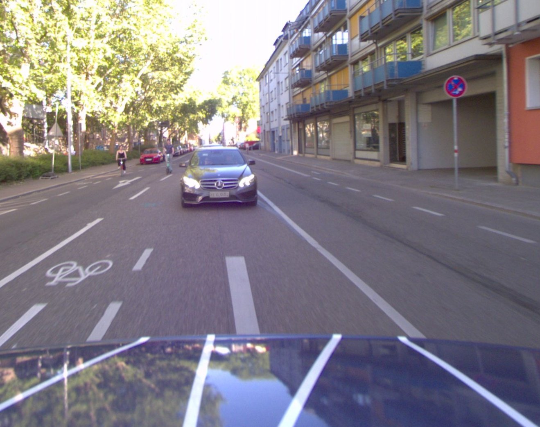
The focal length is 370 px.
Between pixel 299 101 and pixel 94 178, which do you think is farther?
pixel 299 101

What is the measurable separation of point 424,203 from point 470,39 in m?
6.47

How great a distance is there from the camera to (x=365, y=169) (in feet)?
64.2

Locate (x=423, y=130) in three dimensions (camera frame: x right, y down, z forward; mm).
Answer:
(6415, -3649, 16859)

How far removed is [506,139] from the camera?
11.7m

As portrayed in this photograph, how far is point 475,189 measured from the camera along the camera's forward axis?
12411 mm

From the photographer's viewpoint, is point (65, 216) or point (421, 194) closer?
point (65, 216)

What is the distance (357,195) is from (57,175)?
16.6 m

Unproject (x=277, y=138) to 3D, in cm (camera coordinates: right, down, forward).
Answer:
(78, -1005, 4942)

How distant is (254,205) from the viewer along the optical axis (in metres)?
9.52

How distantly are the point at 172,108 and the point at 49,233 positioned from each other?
49259 millimetres

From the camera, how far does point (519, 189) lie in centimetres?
1150

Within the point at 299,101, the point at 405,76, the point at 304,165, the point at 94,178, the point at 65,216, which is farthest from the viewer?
the point at 299,101

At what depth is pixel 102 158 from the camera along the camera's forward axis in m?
28.9

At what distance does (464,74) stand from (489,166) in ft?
20.9

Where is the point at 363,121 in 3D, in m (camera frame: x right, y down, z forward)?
(5.44, -5.59, 22.92)

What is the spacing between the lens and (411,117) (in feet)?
54.3

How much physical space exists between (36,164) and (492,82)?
1931 cm

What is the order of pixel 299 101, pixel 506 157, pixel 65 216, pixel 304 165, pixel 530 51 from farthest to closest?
pixel 299 101 > pixel 304 165 > pixel 506 157 > pixel 530 51 > pixel 65 216

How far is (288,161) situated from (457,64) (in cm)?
1830

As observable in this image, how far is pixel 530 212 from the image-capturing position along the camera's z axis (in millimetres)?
8848

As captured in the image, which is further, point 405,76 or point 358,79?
point 358,79

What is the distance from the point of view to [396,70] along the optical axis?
14.9 meters
